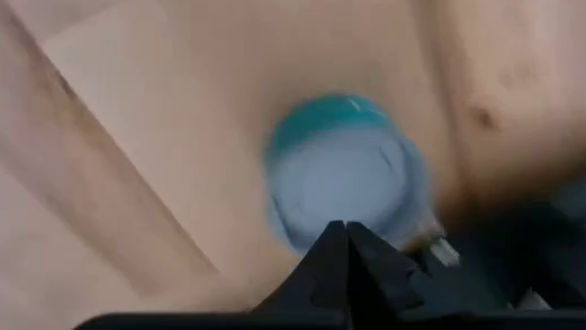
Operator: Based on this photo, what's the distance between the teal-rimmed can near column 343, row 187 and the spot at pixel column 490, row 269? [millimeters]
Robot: About 106 millimeters.
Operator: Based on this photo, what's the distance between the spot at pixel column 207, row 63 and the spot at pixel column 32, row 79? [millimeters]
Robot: About 66 millimeters.
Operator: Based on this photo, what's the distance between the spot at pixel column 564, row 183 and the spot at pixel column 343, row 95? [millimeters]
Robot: About 140 millimeters.
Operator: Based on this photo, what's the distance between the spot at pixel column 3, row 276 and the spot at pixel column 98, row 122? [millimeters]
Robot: About 105 millimeters.
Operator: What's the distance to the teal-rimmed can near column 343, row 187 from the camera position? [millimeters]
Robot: Looks like 149 millimeters.
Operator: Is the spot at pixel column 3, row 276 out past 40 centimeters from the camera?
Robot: no
